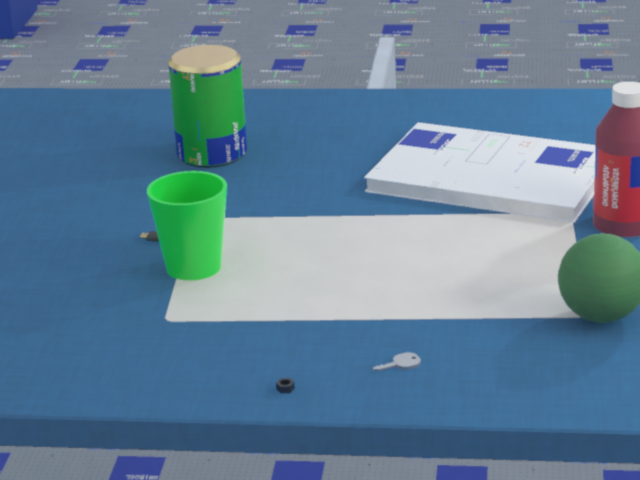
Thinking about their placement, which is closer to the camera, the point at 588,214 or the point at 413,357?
the point at 413,357

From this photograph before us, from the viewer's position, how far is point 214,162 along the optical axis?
1.720 meters

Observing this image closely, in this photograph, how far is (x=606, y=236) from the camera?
1384mm

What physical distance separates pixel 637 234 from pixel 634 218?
1.7cm

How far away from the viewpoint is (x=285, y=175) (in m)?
1.701

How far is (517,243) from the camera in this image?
1.542 metres

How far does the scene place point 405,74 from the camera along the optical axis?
14.113 feet

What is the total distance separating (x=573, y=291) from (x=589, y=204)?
0.252 meters

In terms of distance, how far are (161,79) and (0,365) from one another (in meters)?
3.011

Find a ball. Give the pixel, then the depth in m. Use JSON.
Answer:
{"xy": [600, 278], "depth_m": 1.360}

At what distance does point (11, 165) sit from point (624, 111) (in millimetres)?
649

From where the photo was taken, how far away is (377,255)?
153.3 cm

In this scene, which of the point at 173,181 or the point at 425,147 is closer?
the point at 173,181

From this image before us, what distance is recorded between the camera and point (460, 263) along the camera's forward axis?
1.512 metres

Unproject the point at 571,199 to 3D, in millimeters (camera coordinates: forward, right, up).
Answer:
(1584, 238, 38)

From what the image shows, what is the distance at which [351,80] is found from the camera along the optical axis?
428.1cm

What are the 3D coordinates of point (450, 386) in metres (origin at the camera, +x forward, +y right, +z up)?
(1.326, 0.103, -0.116)

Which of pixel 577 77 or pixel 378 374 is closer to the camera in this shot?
pixel 378 374

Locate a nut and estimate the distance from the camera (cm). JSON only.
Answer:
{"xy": [285, 385], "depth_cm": 132.6}
